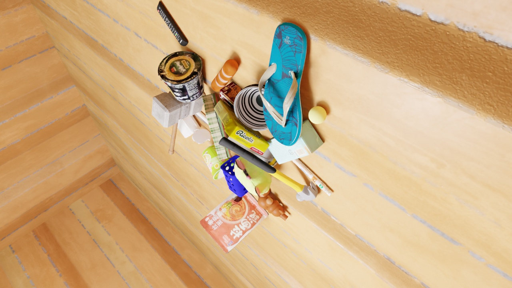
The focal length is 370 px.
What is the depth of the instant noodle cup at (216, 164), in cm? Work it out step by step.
Edges: (208, 146), (223, 177)
Physical size ≈ 12.9 cm
Apparent size = √((223 − 208)² + (177 − 146)²) = 34 px
Depth = focal length × physical size ÷ apparent size = 370 × 12.9 ÷ 34 = 140.4 cm
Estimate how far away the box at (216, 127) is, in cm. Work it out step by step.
Edges: (209, 94), (223, 161)
Physical size ≈ 22.5 cm
Apparent size = √((223 − 209)² + (161 − 94)²) = 68 px
Depth = focal length × physical size ÷ apparent size = 370 × 22.5 ÷ 68 = 122.4 cm
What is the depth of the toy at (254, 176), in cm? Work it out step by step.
Edges: (233, 168), (270, 190)
Physical size ≈ 13.3 cm
Apparent size = √((270 − 233)² + (190 − 168)²) = 43 px
Depth = focal length × physical size ÷ apparent size = 370 × 13.3 ÷ 43 = 114.4 cm
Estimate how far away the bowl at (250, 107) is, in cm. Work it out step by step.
Edges: (248, 85), (257, 131)
Physical size ≈ 11.9 cm
Apparent size = √((257 − 248)² + (131 − 85)²) = 47 px
Depth = focal length × physical size ÷ apparent size = 370 × 11.9 ÷ 47 = 93.7 cm
